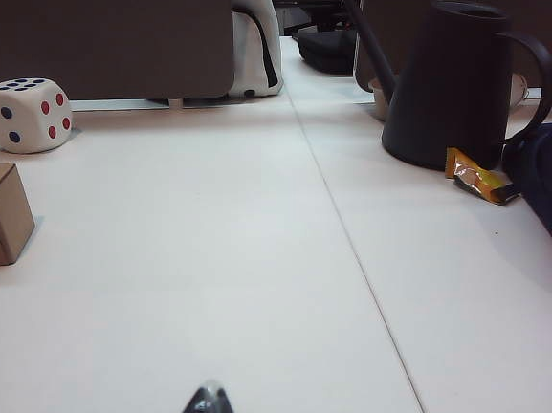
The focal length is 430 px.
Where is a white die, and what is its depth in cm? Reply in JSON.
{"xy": [29, 113], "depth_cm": 55.0}
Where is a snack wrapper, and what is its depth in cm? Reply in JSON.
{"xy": [477, 177], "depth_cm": 47.0}
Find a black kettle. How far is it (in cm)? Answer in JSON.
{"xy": [452, 83], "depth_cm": 48.1}
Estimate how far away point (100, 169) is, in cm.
53.5
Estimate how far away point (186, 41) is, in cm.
68.0
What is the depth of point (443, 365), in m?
0.275
